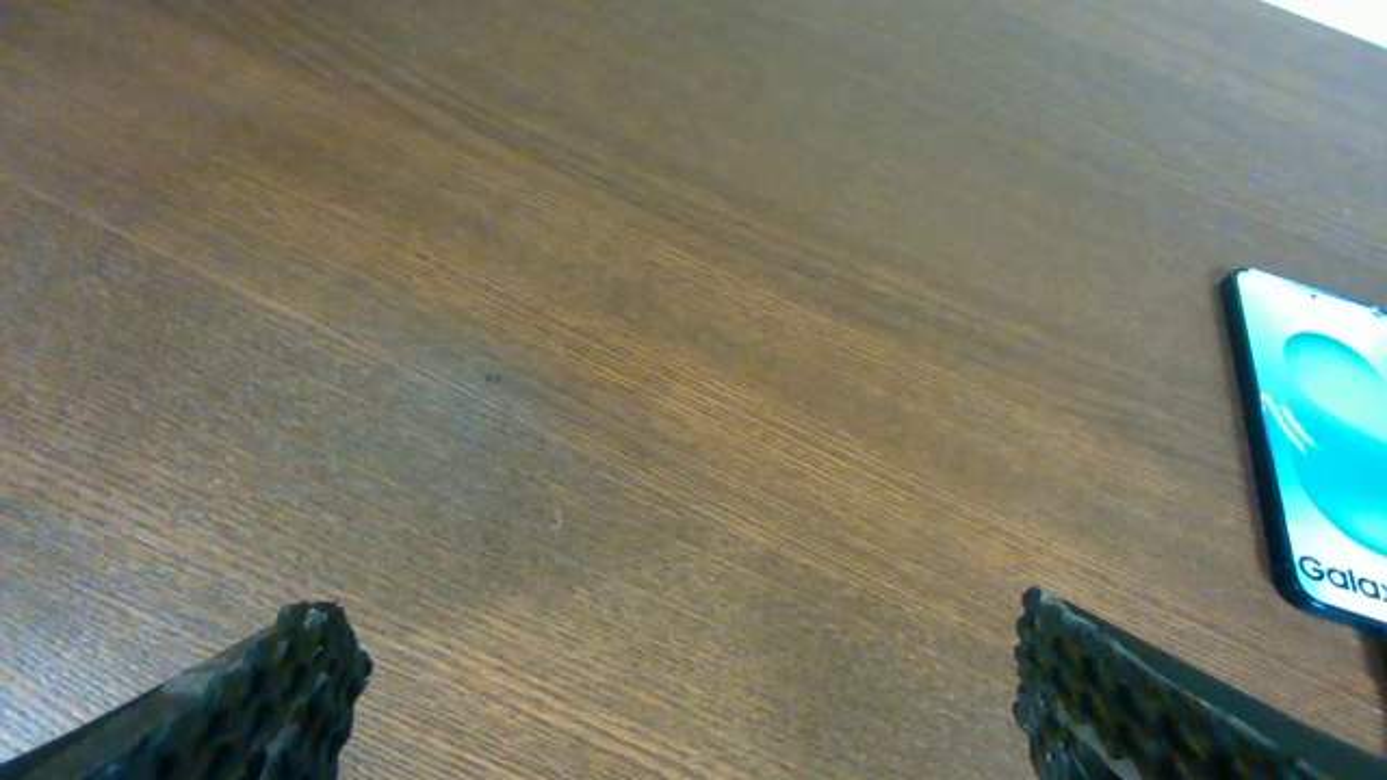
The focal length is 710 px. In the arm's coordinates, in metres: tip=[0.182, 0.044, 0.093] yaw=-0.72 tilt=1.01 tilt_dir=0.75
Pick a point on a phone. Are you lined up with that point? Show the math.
Phone: at (1307, 334)
Spot straight below the gripper: (622, 723)
Error right in the image ≈ 0.278 m
Error up in the image ≈ 0.156 m
Image right, in the arm's axes = (cos(yaw), sin(yaw)) = (cos(-0.72), sin(-0.72)) = (0.752, -0.659)
Image up, in the arm's axes = (-sin(yaw), cos(yaw)) = (0.659, 0.752)
Move = error right × image right + error up × image up = 0.278 × (0.752, -0.659) + 0.156 × (0.659, 0.752) = (0.312, -0.066) m
Target = tip + move = (0.182, 0.044) + (0.312, -0.066) = (0.494, -0.022) m
Distance to move = √(0.312² + (-0.066)²) = 0.319 m
Lined up (within 0.02 m)? 0.319 ≥ 0.02, so no
